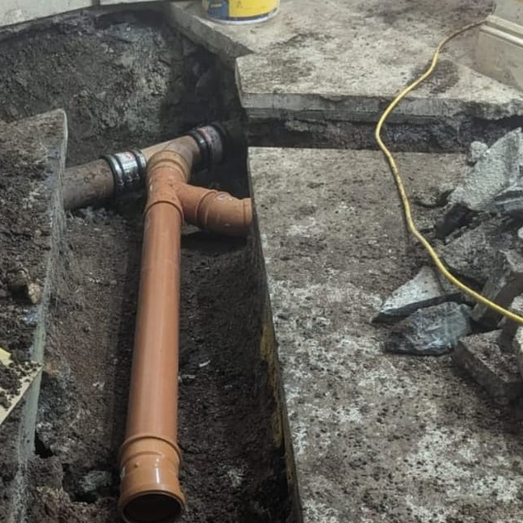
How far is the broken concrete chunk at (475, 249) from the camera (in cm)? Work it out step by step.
Edge pixels: (500, 220), (455, 275)
True span: about 24.5 cm
Span in pixels = sqrt((500 - 455)^2 + (275 - 220)^2) = 71 px
Focal length: about 780 px
Depth = focal length * true span / span in pixels = 780 * 24.5 / 71 = 269.2 cm
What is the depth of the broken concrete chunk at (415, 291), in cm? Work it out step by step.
Edge pixels: (372, 320), (458, 290)
True span: about 30.5 cm
Span in pixels = sqrt((458 - 372)^2 + (320 - 290)^2) = 91 px
Depth = focal length * true span / span in pixels = 780 * 30.5 / 91 = 261.4 cm
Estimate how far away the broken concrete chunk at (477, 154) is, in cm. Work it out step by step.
Edge pixels: (466, 161), (486, 143)
True span: about 11.3 cm
Span in pixels = sqrt((486 - 466)^2 + (161 - 143)^2) = 27 px
Depth = focal length * true span / span in pixels = 780 * 11.3 / 27 = 326.4 cm
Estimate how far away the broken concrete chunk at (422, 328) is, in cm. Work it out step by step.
Edge pixels: (384, 344), (471, 322)
True span: about 28.4 cm
Span in pixels = sqrt((471 - 384)^2 + (344 - 322)^2) = 90 px
Depth = focal length * true span / span in pixels = 780 * 28.4 / 90 = 246.1 cm
